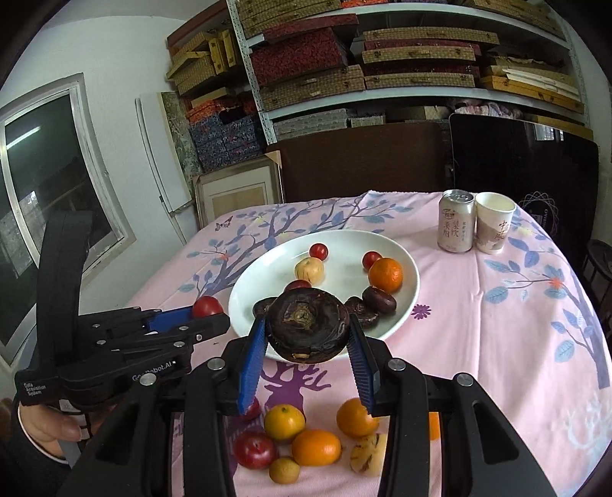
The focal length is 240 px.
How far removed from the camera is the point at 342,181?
1.113 metres

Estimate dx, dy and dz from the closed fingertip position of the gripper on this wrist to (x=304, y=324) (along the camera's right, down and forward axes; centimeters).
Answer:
(-0.3, -0.7, -2.1)

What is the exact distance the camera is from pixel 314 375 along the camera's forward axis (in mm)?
230

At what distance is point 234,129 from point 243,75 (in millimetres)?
399

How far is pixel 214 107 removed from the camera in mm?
1206

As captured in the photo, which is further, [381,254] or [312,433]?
[381,254]

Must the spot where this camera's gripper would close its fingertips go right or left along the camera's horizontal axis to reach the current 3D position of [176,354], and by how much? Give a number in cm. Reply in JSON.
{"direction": "left", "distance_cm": 7.1}

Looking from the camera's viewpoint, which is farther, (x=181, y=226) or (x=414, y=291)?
(x=181, y=226)

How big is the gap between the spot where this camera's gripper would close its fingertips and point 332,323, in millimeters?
25

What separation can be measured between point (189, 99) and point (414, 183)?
1.539 metres

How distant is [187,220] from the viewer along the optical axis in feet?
4.715

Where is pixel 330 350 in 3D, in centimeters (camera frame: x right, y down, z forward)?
(1.0, 4.1, 10.3)

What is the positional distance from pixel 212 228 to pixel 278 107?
0.785 m

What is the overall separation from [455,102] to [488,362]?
3.935ft

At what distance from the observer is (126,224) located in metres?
1.057

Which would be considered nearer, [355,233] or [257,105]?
[355,233]

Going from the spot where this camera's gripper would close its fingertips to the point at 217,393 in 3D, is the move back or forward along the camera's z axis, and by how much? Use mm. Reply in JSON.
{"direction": "back", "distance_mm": 65}

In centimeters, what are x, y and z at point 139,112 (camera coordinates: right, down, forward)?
(-101.5, -89.4, 93.3)

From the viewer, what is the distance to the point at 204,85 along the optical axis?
1.099 meters

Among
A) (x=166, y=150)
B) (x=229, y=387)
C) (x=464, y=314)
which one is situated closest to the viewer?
(x=229, y=387)

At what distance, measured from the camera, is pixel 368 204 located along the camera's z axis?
0.535m

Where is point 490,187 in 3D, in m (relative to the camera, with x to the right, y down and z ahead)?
(0.801, -0.323, 0.768)

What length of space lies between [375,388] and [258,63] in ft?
4.171

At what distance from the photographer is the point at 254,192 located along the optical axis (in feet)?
4.099

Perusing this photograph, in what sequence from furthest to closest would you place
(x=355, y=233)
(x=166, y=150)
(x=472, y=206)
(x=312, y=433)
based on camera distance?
(x=166, y=150) → (x=355, y=233) → (x=472, y=206) → (x=312, y=433)

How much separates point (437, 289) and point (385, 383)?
0.257 m

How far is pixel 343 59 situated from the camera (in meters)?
0.747
